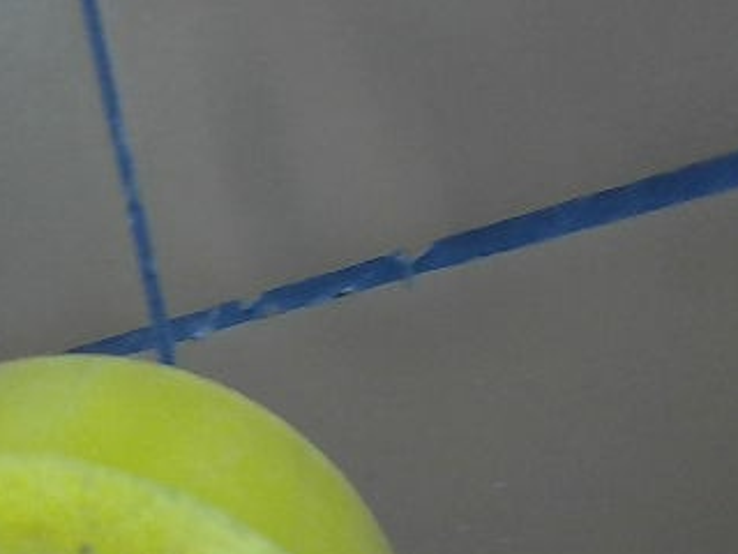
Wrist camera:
- Which one's nearer, the spot at [208, 358] or the spot at [734, 375]? Return JSON.
- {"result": "spot at [734, 375]"}
- distance from camera to the spot at [70, 328]? (in centimeters) Roughly is fine. Return JSON.
- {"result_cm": 48}
- Now find how far the spot at [734, 375] is from the spot at [326, 125]. (in centimeters) Roughly is fine. Return JSON.
- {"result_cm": 16}
